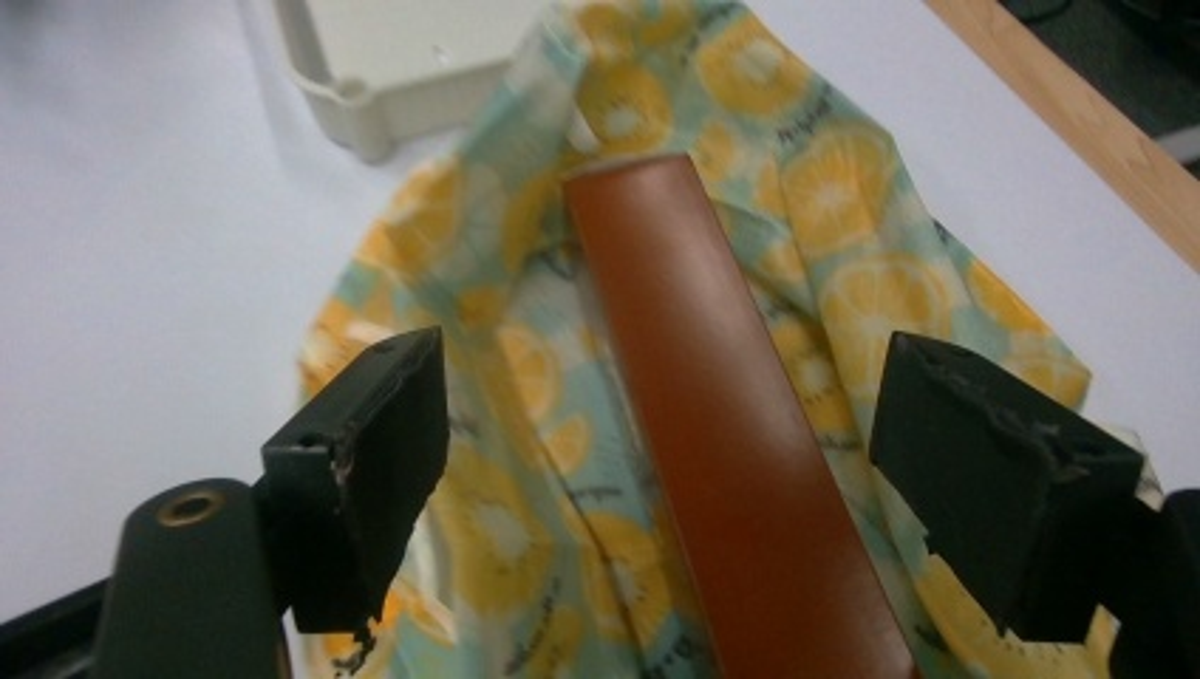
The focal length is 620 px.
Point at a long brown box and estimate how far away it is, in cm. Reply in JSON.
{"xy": [723, 437], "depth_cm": 17.9}
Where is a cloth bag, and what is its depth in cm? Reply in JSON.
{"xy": [539, 425], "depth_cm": 23.1}
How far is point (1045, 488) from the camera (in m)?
0.065
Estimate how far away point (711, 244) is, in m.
0.208
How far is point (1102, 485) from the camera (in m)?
0.064
